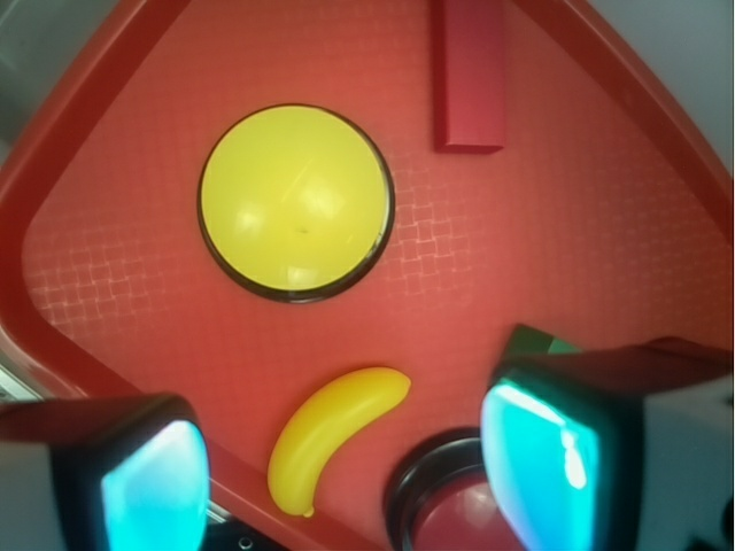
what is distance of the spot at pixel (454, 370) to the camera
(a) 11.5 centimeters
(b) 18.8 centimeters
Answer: (b)
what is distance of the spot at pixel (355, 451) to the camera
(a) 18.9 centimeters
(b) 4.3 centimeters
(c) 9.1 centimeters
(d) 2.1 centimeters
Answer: (a)
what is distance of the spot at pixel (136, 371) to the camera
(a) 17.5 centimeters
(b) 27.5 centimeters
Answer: (a)
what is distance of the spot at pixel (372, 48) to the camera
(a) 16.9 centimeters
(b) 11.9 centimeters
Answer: (a)
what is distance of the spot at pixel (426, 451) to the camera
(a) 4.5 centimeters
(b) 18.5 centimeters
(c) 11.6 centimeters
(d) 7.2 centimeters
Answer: (b)
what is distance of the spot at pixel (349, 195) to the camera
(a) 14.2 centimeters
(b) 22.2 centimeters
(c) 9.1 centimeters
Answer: (a)
